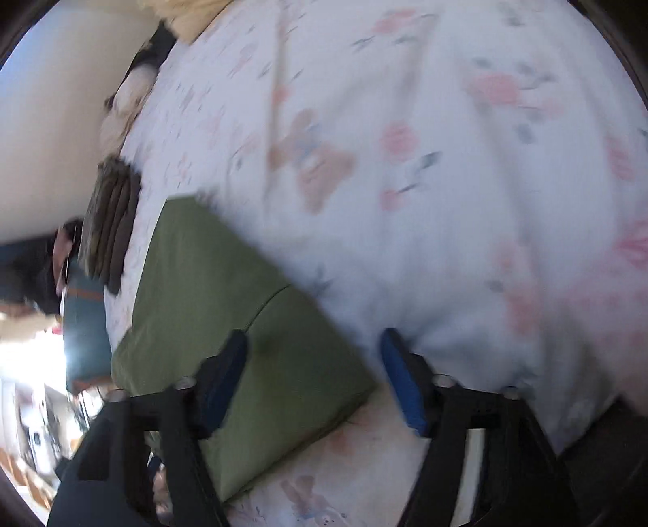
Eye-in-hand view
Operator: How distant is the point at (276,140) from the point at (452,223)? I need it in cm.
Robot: Roughly 12.5 centimetres in a straight line.
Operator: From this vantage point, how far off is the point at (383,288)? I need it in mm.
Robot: About 112 millimetres.
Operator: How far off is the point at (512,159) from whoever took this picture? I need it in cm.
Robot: 7.2 centimetres.
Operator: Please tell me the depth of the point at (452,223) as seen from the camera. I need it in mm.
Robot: I'd say 92 millimetres.
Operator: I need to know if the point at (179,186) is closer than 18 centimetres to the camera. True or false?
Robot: false
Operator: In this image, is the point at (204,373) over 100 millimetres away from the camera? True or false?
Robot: false
